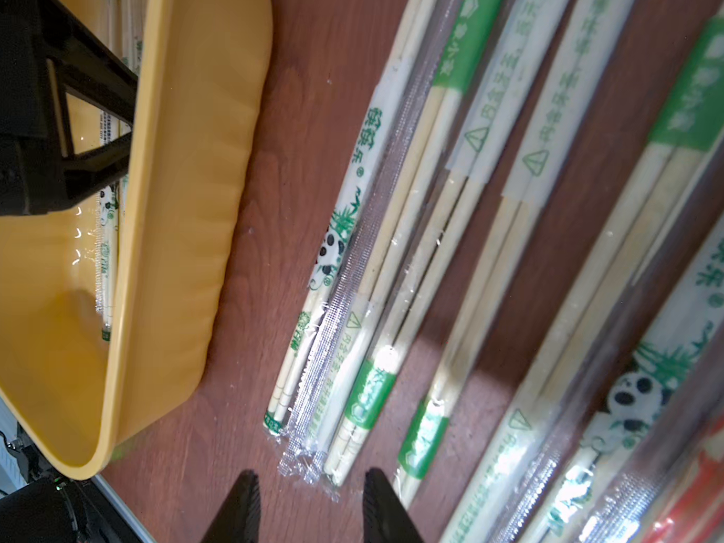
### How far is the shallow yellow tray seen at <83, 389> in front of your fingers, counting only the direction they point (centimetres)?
10.5

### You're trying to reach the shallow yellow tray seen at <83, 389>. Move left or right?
left

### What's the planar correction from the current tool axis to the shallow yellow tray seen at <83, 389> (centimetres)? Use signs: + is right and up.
[-14.5, -5.7]

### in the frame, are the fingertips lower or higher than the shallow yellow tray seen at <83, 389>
lower

